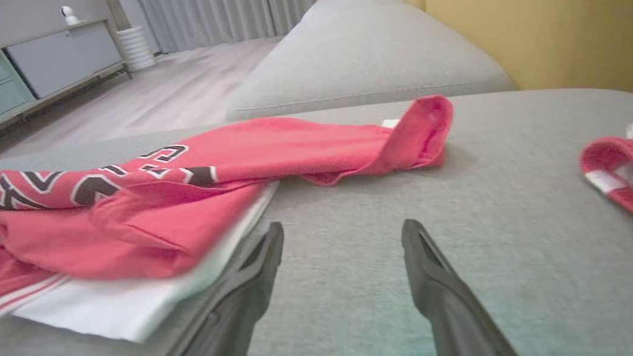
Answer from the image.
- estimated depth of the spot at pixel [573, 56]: 0.422 meters
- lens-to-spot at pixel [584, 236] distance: 0.150 meters
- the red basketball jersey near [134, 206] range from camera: 0.190 meters
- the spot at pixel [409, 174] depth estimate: 0.219 meters
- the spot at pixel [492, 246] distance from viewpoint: 0.156 meters
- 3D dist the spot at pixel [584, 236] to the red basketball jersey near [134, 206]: 0.268 meters
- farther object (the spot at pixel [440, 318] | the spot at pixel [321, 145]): the spot at pixel [321, 145]
